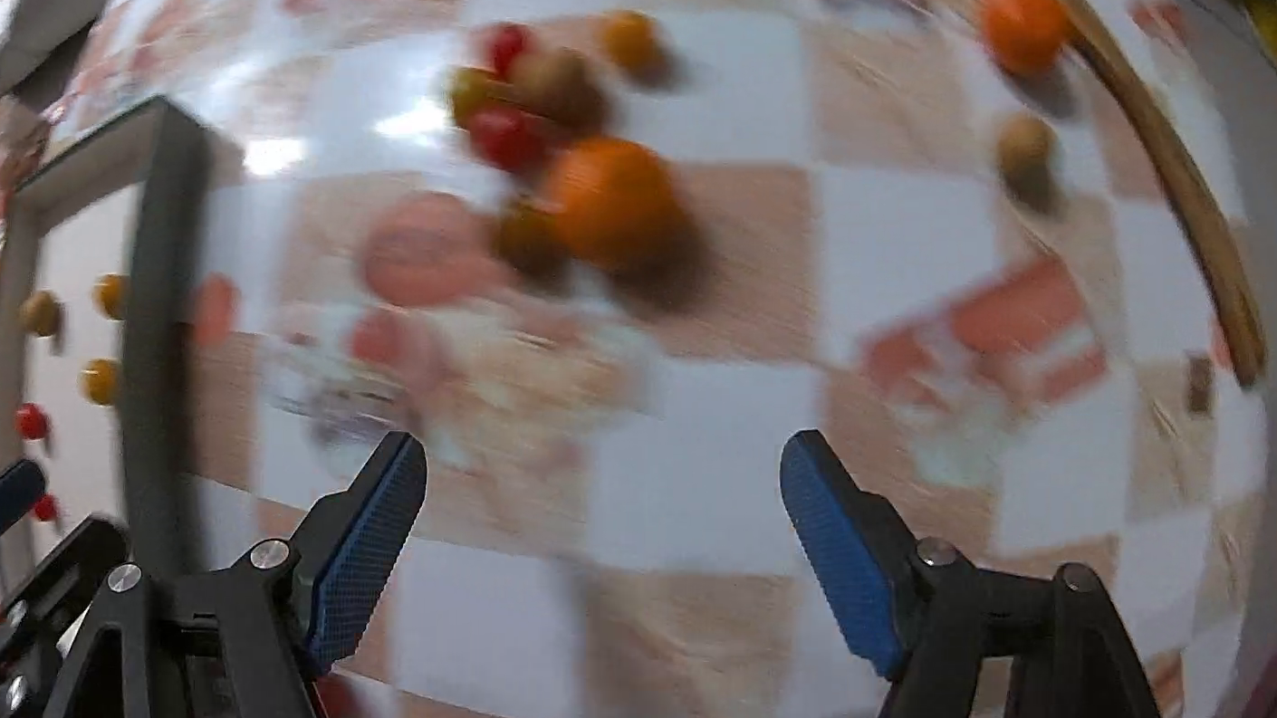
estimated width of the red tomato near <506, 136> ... 26 mm
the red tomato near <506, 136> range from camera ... 171 mm
